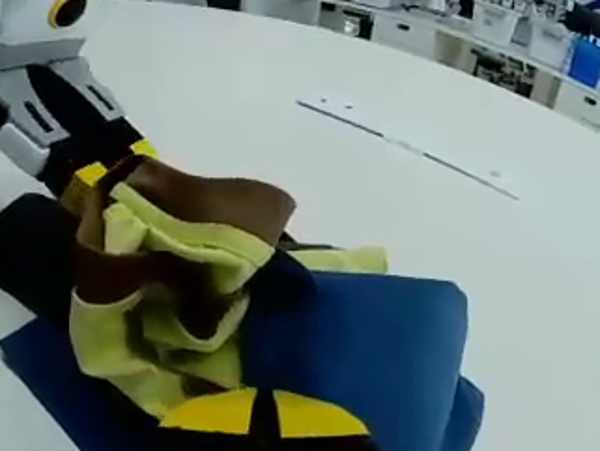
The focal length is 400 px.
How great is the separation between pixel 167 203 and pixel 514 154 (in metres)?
0.491

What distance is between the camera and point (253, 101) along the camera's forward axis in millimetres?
467

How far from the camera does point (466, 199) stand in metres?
0.352

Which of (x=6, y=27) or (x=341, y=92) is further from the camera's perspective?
(x=341, y=92)

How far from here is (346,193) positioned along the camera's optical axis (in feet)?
1.066

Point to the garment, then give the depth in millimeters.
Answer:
(202, 289), 127 millimeters

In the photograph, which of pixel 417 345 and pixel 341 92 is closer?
pixel 417 345

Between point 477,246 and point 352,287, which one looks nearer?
point 352,287

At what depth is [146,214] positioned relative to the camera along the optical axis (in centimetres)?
12.8

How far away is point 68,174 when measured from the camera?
0.596 feet

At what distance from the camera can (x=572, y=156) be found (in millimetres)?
536

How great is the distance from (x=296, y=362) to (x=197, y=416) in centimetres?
4.4

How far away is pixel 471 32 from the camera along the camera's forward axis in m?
1.927

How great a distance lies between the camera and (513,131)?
55.5 centimetres

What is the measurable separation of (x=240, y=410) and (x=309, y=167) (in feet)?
0.907

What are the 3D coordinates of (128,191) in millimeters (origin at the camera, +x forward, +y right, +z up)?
(133, -62, 12)

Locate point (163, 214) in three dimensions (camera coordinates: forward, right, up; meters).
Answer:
(0.130, -0.047, 0.004)

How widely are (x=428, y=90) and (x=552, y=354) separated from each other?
0.549 metres
